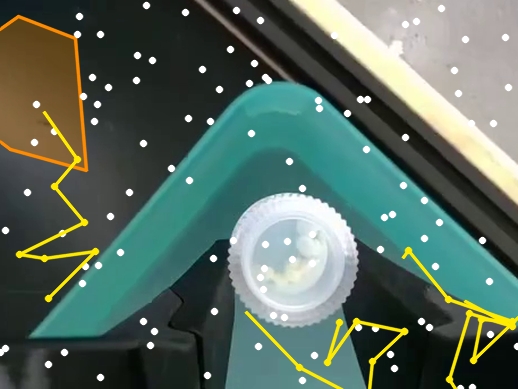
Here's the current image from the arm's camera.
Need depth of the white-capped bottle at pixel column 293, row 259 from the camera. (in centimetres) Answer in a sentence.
The white-capped bottle at pixel column 293, row 259 has a depth from the camera of 9.6cm.

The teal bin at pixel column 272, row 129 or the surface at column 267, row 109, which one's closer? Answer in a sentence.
In the depth comparison of the surface at column 267, row 109 and the teal bin at pixel column 272, row 129, the closer one is the surface at column 267, row 109.

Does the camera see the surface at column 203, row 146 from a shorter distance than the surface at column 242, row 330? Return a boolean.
True

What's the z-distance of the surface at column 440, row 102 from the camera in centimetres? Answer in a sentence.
Along the camera's viewing axis, the surface at column 440, row 102 is 16.9cm out.

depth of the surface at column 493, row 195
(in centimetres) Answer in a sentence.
The camera sees the surface at column 493, row 195 at a depth of 16.0cm.

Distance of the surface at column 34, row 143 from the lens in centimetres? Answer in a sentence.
The surface at column 34, row 143 has a depth from the camera of 17.6cm.

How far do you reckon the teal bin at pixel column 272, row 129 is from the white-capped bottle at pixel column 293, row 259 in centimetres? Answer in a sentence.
Measured in 3D, the distance from the teal bin at pixel column 272, row 129 to the white-capped bottle at pixel column 293, row 259 is 7.6cm.

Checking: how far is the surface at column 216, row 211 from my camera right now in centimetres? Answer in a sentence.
Relative to the camera, the surface at column 216, row 211 sits at a depth of 17.4cm.

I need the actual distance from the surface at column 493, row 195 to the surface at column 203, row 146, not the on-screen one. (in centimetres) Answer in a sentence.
The direct distance between the surface at column 493, row 195 and the surface at column 203, row 146 works out to 13.0cm.

